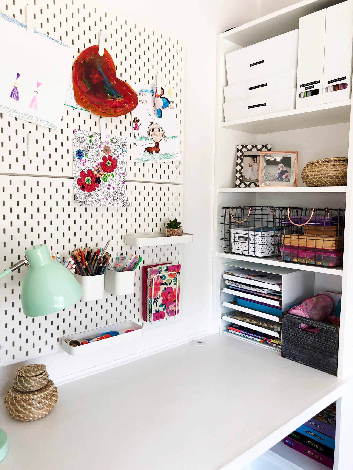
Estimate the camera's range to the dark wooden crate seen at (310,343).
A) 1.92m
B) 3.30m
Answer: A
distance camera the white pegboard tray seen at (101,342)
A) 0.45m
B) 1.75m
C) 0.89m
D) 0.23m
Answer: B
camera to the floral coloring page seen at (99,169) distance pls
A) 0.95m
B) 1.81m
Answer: B
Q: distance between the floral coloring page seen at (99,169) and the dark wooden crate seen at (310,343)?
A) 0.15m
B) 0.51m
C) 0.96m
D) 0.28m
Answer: C
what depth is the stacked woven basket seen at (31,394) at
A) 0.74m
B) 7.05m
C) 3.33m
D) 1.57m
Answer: D
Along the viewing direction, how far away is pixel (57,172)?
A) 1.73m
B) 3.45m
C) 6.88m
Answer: A
